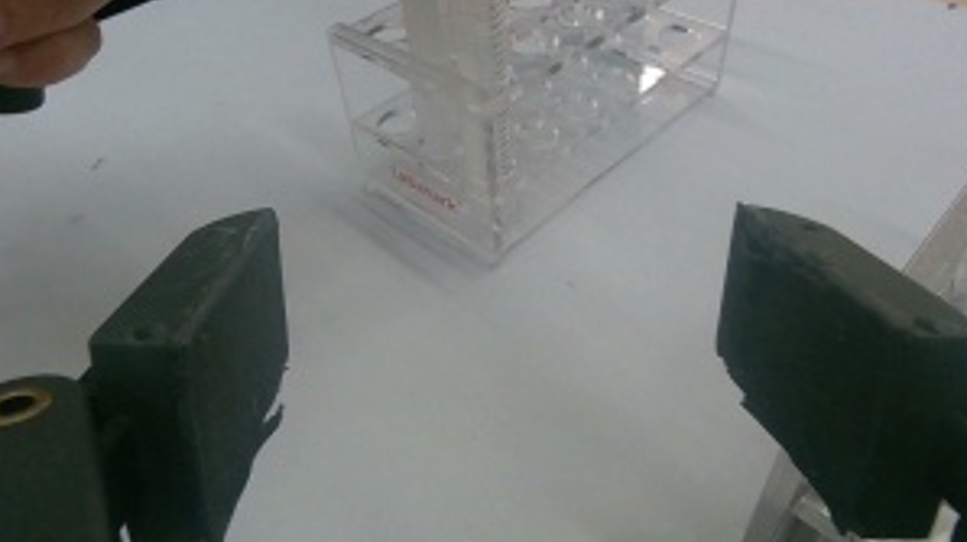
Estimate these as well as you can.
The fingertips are 10.2 cm off the table.
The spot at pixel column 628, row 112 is 2.1 cm above the table.
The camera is 18.8 cm above the table.
